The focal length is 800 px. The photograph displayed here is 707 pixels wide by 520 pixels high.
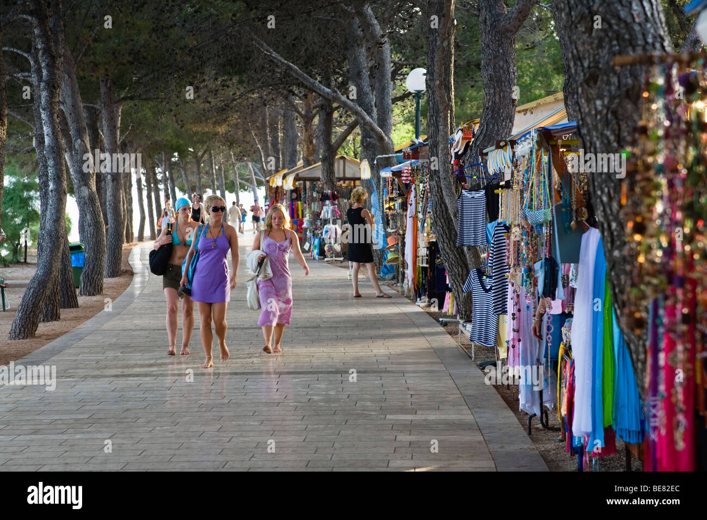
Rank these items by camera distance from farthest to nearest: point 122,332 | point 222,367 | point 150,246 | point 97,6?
1. point 150,246
2. point 97,6
3. point 122,332
4. point 222,367

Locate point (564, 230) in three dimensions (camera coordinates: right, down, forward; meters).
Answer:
(1.34, -0.19, 5.06)

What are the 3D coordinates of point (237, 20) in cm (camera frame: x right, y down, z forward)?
(-229, -473, 1573)

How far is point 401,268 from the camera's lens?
1575 centimetres

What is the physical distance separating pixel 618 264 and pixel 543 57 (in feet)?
60.7

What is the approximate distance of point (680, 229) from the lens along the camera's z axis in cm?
291

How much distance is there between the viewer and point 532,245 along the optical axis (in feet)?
19.6

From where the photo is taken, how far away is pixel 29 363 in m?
8.45

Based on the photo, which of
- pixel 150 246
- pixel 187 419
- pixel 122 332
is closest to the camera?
pixel 187 419

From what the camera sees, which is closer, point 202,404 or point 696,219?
point 696,219

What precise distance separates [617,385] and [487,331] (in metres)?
3.24

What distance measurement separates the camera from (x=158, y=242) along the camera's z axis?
8.67 meters

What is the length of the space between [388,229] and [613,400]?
419 inches

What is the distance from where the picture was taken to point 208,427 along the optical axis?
5.82 meters

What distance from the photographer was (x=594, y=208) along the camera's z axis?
350cm

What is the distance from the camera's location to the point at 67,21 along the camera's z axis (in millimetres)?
15953

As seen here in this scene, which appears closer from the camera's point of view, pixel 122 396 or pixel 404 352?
pixel 122 396

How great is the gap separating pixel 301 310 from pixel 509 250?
6.45m

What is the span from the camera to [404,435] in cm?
555

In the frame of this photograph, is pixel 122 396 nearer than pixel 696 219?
No

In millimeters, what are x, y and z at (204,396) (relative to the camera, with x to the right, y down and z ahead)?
(-1277, 1166, 6816)

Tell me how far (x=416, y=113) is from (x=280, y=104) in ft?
64.4

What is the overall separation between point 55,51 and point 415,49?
9879 millimetres
